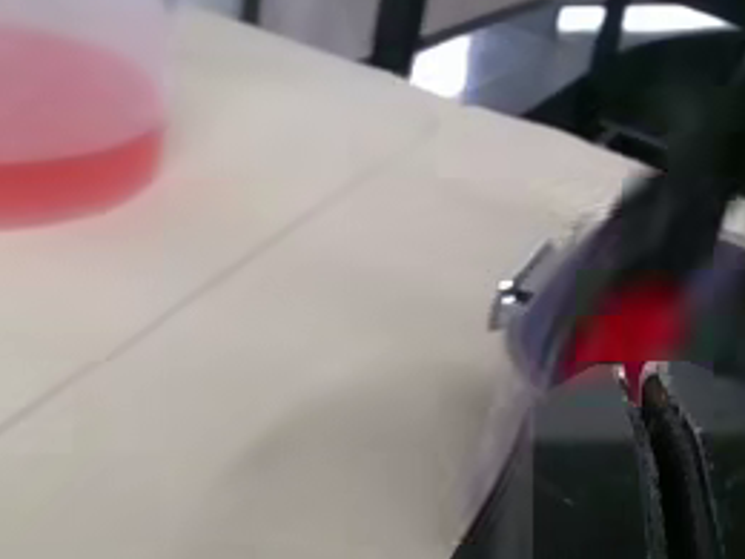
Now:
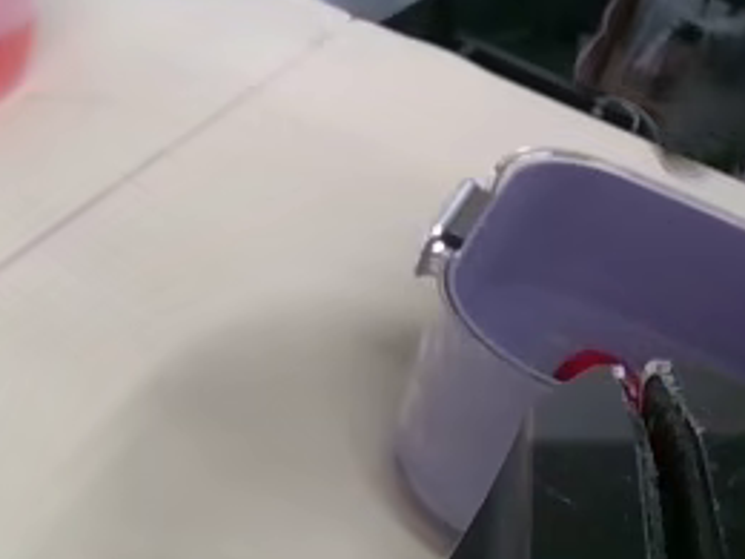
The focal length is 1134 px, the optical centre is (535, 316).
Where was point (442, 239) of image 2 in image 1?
[512, 293]
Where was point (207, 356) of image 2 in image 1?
[308, 418]
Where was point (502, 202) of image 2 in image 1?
[576, 258]
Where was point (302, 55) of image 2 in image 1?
[413, 142]
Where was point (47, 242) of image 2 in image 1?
[168, 320]
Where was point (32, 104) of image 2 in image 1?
[162, 199]
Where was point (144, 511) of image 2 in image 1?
[241, 558]
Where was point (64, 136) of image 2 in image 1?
[189, 226]
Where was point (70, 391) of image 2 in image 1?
[180, 451]
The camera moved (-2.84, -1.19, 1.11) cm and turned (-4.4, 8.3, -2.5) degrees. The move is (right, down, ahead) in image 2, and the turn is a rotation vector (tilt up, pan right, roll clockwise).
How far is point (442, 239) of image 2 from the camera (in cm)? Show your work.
Match in image 1: (512, 293)
Lens distortion: small
Corrected for the turn = (512, 293) rotated by (4.4, -8.3, 2.5) degrees = (348, 200)
Shift in x = 348 - 442 = -94 px
Pixels from centre = 348 - 535 = -187 px
Depth = (focal length × move right - pixels from centre × move ahead) / shift = (1134 × (-2.84) - (-187) × 1.11) / (-94) = (-3220.56 - (-207.57)) / (-94) = -3012.99 / (-94) = 32.1 cm
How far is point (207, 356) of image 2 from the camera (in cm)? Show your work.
Match in image 1: (308, 418)
Lens distortion: small
Corrected for the turn = (308, 418) rotated by (4.4, -8.3, 2.5) degrees = (129, 319)
Shift in x = 129 - 207 = -78 px
Pixels from centre = 129 - 535 = -406 px
Depth = (focal length × move right - pixels from centre × move ahead) / shift = (1134 × (-2.84) - (-406) × 1.11) / (-78) = (-3220.56 - (-450.66)) / (-78) = -2769.9 / (-78) = 35.5 cm
